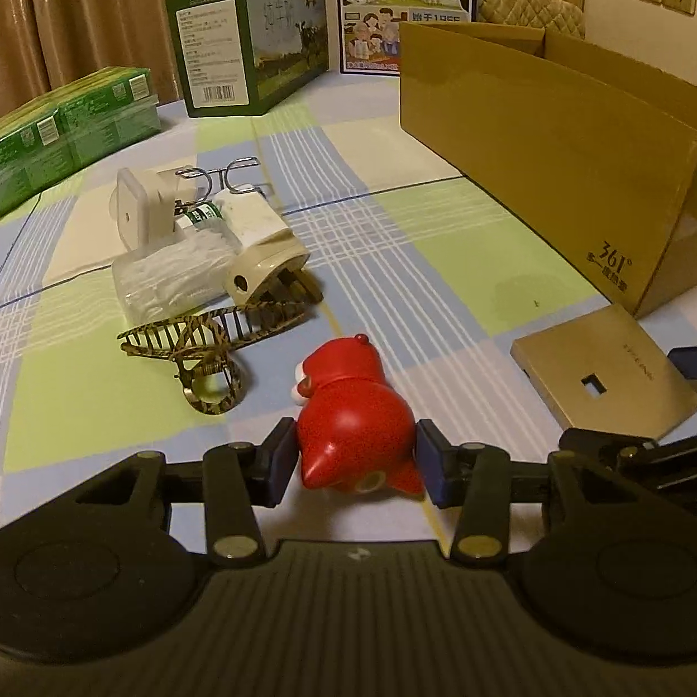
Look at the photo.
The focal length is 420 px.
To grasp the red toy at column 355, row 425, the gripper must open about 0.040 m.
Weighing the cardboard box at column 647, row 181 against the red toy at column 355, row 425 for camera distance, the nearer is the red toy.
